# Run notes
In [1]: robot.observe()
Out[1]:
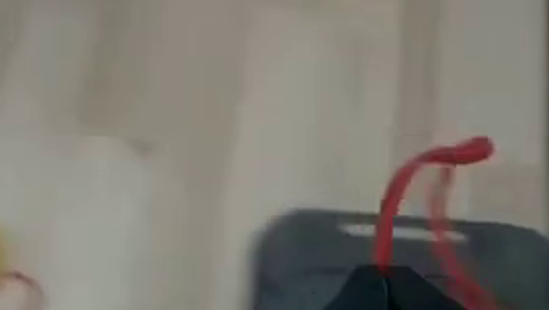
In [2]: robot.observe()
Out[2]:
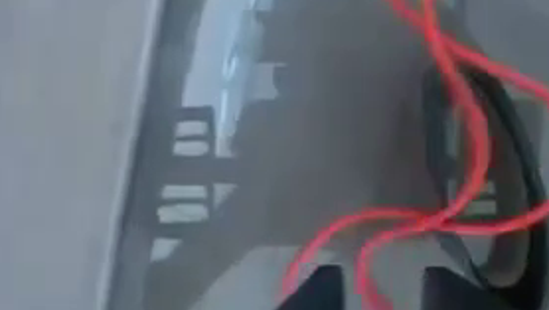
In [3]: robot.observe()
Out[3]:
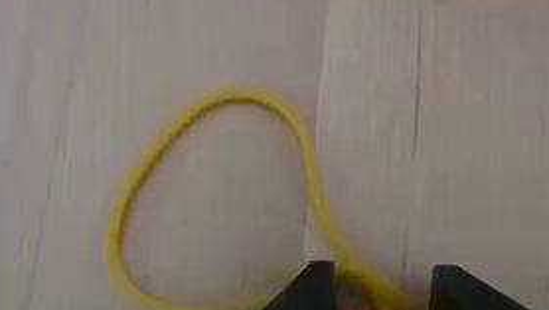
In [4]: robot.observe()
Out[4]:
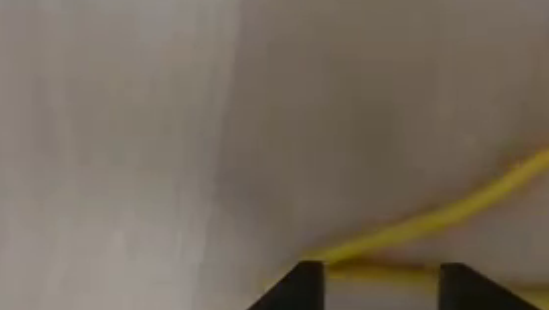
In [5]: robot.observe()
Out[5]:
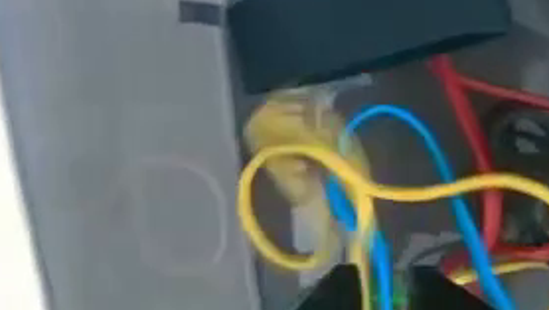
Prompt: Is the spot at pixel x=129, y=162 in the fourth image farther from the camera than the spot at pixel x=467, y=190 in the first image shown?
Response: No

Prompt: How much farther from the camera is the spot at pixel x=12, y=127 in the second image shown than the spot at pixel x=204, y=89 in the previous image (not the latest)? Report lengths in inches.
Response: 2 inches

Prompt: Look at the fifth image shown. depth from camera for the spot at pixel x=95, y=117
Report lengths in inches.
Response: Approx. 7 inches

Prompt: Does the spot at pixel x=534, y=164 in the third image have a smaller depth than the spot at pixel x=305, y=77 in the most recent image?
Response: Yes

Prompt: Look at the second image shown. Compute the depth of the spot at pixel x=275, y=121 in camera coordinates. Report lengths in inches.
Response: Approx. 6 inches

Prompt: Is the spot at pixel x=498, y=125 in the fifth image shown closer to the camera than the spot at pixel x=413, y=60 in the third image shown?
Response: No

